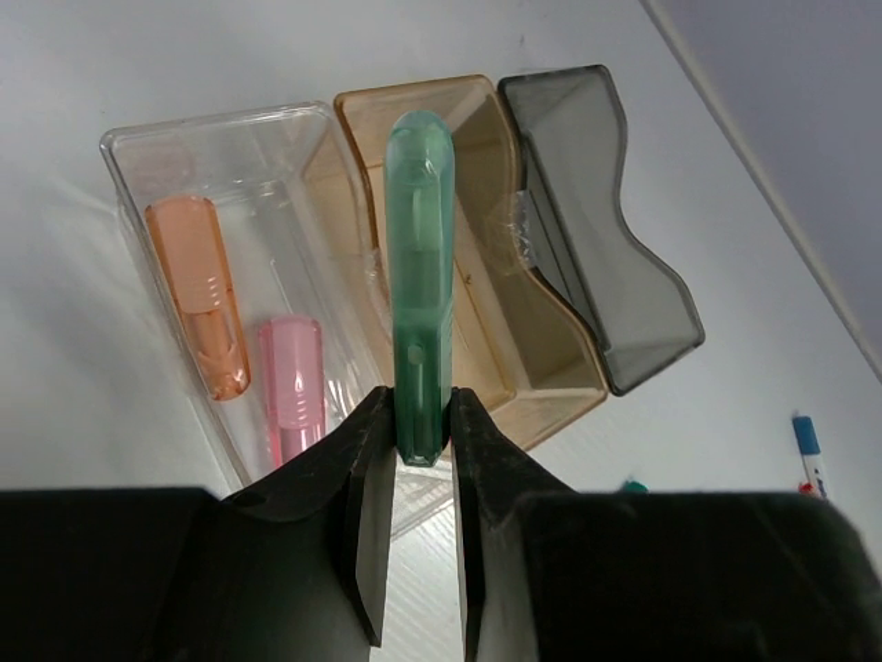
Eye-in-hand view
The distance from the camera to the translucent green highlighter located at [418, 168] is 10.2 centimetres.
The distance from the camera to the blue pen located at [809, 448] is 43.1 centimetres.
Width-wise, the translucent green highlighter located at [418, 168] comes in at 1.3 centimetres.
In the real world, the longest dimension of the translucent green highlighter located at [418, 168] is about 7.7 centimetres.
